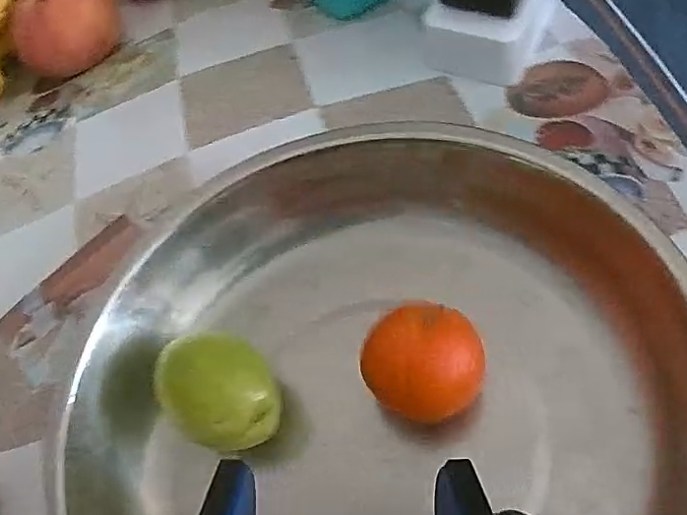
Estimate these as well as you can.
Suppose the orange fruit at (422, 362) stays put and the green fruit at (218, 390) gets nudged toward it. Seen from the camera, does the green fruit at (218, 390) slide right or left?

right

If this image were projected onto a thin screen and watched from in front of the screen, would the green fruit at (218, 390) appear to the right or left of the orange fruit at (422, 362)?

left

